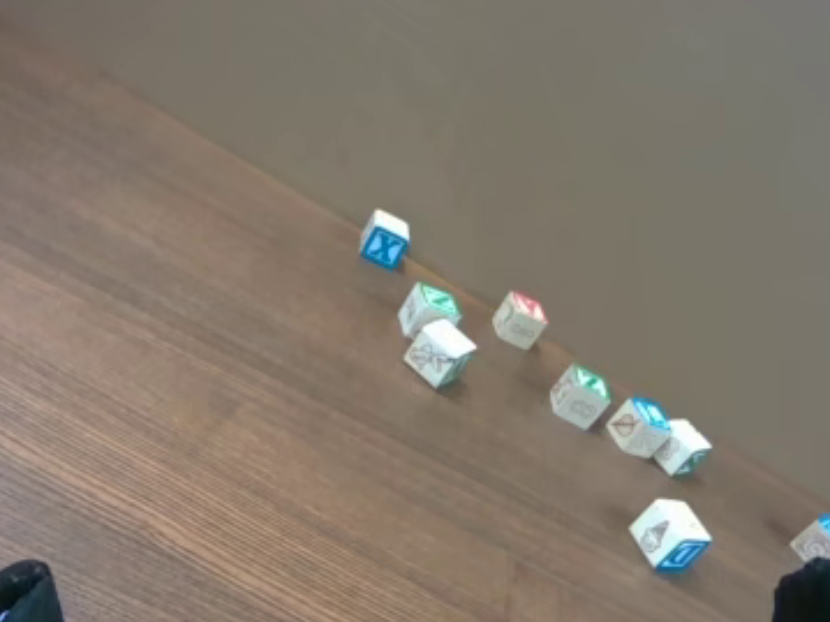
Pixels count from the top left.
Prompt: If the photo is cropped starting at the upper edge, would the blue-faced cube @ [669, 530] be removed before the pale cube @ [438, 354]?
Response: No.

Prompt: Leave the rightmost of the two items and take the other. Which one gets taken, the blue-faced cube @ [669, 530] or the pale cube @ [438, 354]?
Response: The pale cube.

Prompt: If the robot clears objects from right to left in the image, which does it pick first, the circle-marked cube @ [639, 426] or the pale cube @ [438, 354]?
Response: The circle-marked cube.

Prompt: Measuring in pixels up from the bottom edge of the photo, is the blue-faced cube @ [669, 530] at a greater height than the pale cube @ [438, 354]?
Response: No.

